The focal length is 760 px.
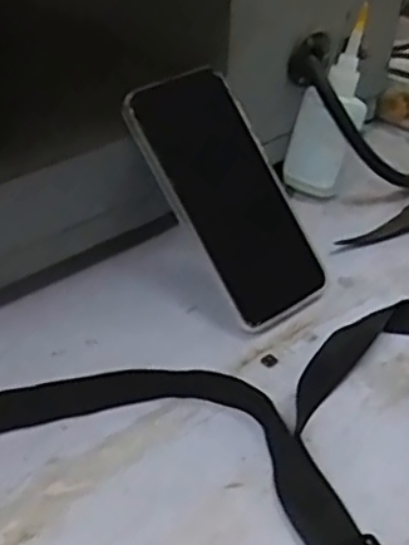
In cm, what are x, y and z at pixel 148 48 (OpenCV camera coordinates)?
(-4.6, -18.7, 64.8)

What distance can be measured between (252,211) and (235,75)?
0.10 meters

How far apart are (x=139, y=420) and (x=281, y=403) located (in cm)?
8.1

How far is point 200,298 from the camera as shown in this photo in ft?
1.60

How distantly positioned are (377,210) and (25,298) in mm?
280

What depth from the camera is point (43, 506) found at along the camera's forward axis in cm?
37.7

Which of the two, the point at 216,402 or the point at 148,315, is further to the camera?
the point at 148,315

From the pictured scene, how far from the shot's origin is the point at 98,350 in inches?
18.23

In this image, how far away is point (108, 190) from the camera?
49.5 centimetres

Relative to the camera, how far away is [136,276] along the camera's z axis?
50.5 centimetres

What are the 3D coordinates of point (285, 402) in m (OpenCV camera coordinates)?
(0.046, 0.074, 0.428)

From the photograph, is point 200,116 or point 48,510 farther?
point 200,116

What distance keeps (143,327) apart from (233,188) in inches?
4.14

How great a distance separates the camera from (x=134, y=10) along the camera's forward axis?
631mm

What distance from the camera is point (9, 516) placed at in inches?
14.67

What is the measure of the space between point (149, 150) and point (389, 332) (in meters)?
0.19

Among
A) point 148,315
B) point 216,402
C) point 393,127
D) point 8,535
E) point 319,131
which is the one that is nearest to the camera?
point 8,535

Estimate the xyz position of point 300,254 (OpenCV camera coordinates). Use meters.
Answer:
(0.064, -0.012, 0.502)

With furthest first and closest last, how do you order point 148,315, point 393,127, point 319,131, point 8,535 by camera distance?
1. point 393,127
2. point 319,131
3. point 148,315
4. point 8,535

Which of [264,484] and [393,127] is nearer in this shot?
[264,484]

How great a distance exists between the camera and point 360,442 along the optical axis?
41.0 centimetres

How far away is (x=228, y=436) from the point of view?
0.41 metres

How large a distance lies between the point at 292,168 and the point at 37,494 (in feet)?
1.07
